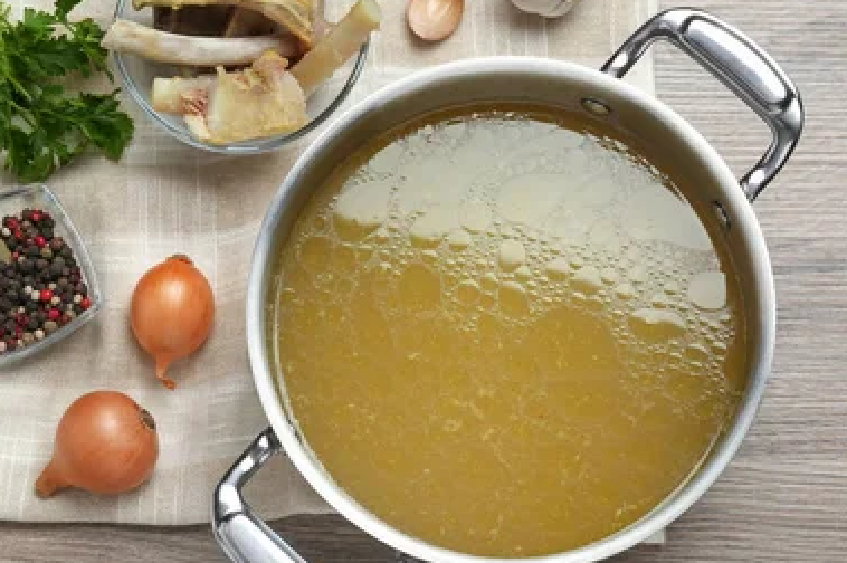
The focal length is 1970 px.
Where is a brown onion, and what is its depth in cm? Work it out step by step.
Location: (170, 313)
Opposite edges: (164, 385), (179, 255)
Size in the image = √((179 - 164)² + (385 - 255)²) = 131 px
Physical size ≈ 6.7 cm
Distance from the camera = focal length × physical size / size in the image = 1970 × 6.7 / 131 = 100.8 cm
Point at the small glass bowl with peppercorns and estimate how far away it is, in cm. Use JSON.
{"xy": [23, 282], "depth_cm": 103.5}
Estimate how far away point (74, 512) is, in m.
1.038
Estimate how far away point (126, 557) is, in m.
1.041
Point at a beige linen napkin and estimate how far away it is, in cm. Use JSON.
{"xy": [179, 217], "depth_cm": 104.6}
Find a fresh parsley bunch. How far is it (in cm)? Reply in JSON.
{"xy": [21, 86], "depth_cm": 102.8}
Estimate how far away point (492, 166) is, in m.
0.946
